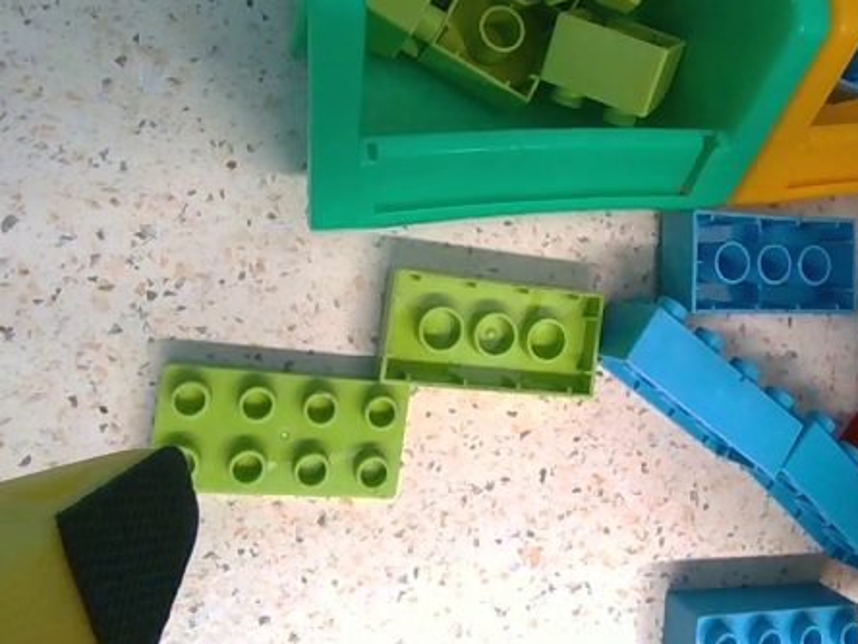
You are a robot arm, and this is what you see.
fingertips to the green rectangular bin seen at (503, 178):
4 inches.
